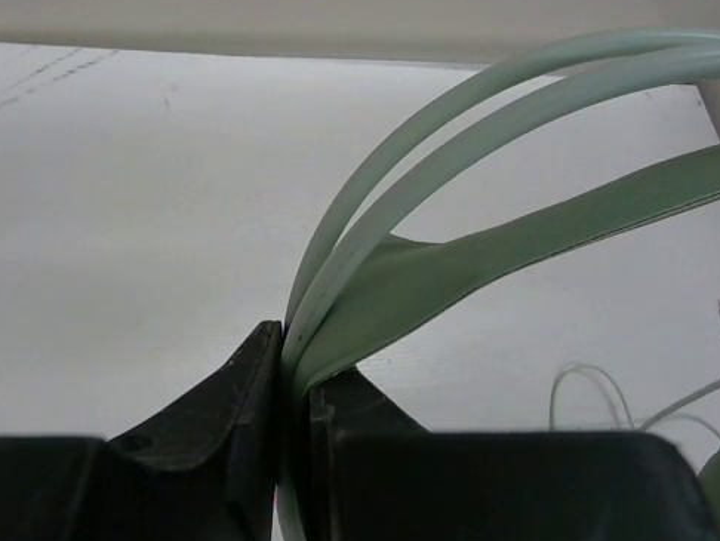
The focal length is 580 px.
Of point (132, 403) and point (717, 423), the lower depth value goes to point (132, 403).
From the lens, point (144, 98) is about 583 mm away.
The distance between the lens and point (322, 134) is 645 mm.
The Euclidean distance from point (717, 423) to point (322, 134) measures 575 mm.
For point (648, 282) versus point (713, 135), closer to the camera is point (648, 282).
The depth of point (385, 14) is 658 mm.
